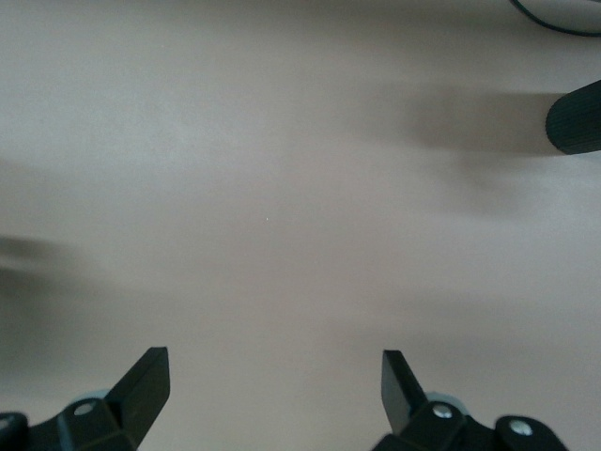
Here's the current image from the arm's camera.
Prompt: For this image, determine the depth of the spot at (x=421, y=294). Roughly is fine. Reply in plain English.
Response: The camera is separated from the spot at (x=421, y=294) by 60 centimeters.

Prompt: how far the spot at (x=221, y=30) from the spot at (x=285, y=287)
Roughly is fine. Reply in plain English.
Response: The spot at (x=285, y=287) lies at a distance from the spot at (x=221, y=30) of about 42 centimeters.

Prompt: Guess how far the spot at (x=496, y=234) is from the lens. Roughly is fine. Reply in plain English.
Response: The spot at (x=496, y=234) has a depth from the camera of 59 centimeters.

Prompt: the depth at the spot at (x=221, y=30)? Roughly is fine. Reply in plain English.
Response: The scene depth at the spot at (x=221, y=30) is 57 centimeters.

Prompt: How far does the camera sit from the spot at (x=98, y=236)? Roughly is fine. Reply in plain English.
Response: The scene depth at the spot at (x=98, y=236) is 60 centimeters.

